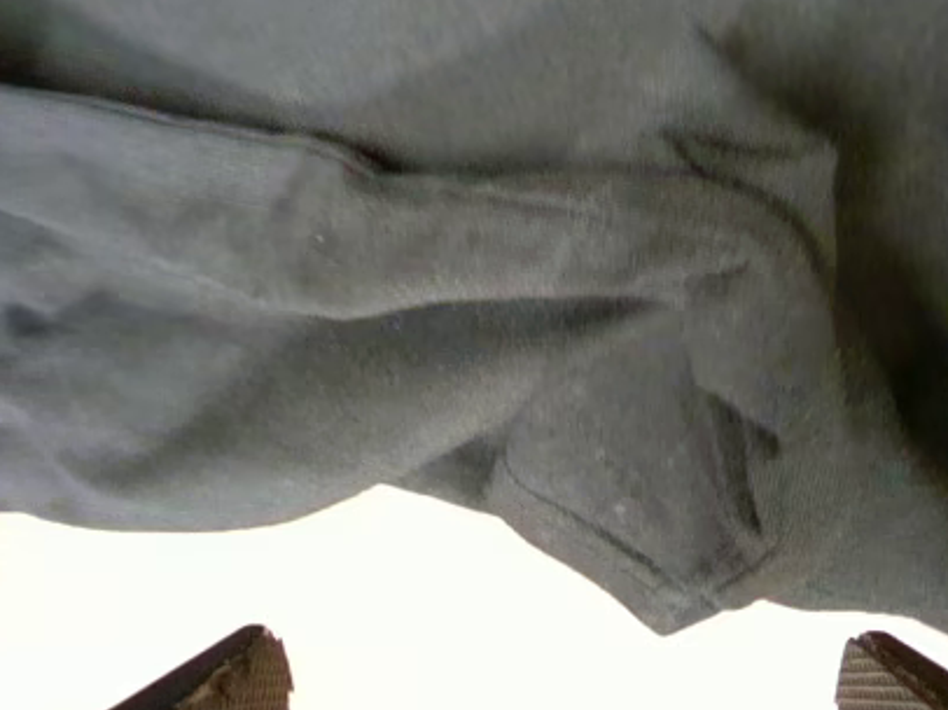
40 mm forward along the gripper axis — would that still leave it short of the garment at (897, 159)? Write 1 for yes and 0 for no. 1
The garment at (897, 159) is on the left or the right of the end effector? right
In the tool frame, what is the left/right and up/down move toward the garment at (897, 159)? 65 mm right; 51 mm up
